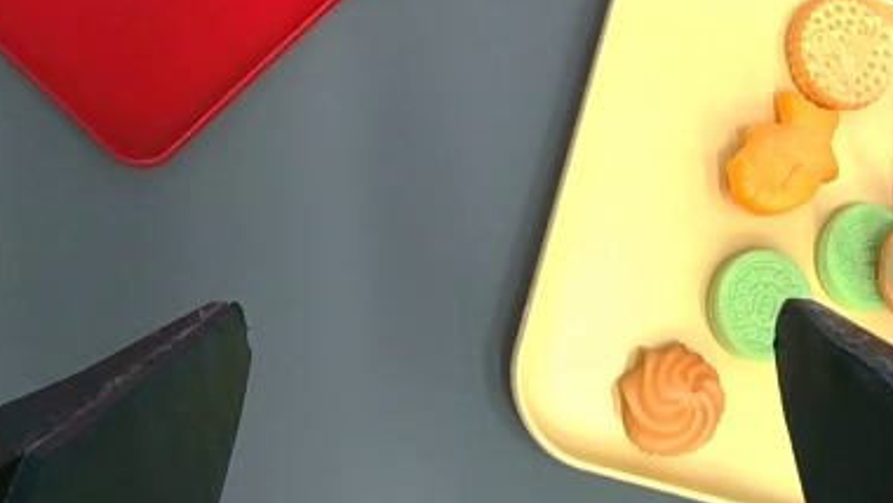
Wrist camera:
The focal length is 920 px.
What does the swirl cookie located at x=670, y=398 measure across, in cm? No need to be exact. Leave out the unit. 4
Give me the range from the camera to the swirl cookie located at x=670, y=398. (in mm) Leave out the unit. 337
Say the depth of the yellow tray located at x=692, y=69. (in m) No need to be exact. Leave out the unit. 0.37
